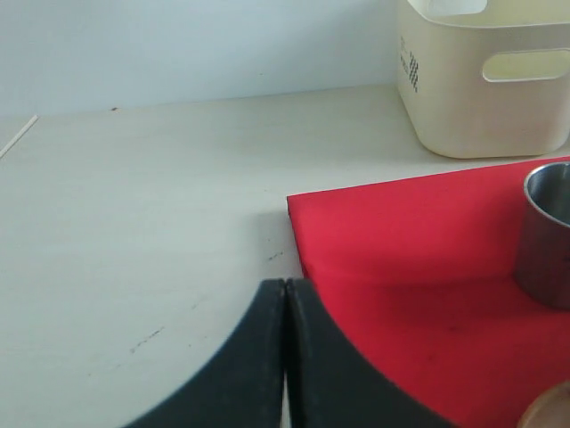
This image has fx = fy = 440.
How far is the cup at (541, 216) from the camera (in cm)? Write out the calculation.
Physical span ≈ 9.3 cm
Endpoints: (541, 166), (541, 302)
Apparent span = 302 - 166 = 136 px
Distance from the camera = focal length × physical span / apparent span = 440 × 9.3 / 136 = 30.1 cm
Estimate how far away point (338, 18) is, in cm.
60.7
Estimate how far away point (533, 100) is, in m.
0.427
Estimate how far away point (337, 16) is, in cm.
60.5
